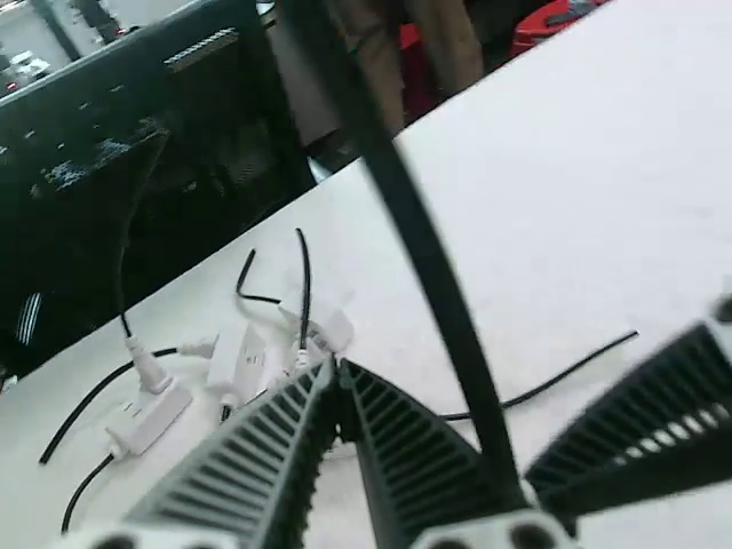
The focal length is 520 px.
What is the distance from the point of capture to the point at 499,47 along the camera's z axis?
2.296m

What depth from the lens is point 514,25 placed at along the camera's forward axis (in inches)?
89.50

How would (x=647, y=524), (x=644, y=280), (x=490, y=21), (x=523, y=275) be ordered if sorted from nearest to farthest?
(x=647, y=524), (x=644, y=280), (x=523, y=275), (x=490, y=21)

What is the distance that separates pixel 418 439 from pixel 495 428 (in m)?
0.018

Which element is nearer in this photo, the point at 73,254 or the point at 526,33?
the point at 73,254

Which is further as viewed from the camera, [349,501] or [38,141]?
[38,141]

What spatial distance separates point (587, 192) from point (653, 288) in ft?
0.346

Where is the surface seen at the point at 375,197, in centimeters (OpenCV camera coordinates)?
(0.8, -6.9, 46.3)

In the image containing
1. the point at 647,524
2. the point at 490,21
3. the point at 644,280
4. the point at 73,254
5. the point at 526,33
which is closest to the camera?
the point at 647,524

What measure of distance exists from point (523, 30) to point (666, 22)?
1.022 m

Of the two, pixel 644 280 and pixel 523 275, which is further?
pixel 523 275

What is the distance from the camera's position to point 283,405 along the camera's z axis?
10.7cm

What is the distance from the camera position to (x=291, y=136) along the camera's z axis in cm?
62.6

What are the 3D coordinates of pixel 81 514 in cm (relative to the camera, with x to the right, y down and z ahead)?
(-17.0, 14.3, 30.9)

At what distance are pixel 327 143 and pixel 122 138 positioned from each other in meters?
1.729

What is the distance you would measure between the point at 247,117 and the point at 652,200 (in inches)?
16.56

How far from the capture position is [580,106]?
1.507 feet

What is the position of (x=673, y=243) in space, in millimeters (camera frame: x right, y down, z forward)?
(179, -18, 304)

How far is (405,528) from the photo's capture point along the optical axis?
0.079m

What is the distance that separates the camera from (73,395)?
39.9 cm

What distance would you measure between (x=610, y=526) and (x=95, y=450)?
31.2cm

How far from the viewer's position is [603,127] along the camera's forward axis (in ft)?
1.383

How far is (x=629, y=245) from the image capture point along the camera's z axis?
314 mm
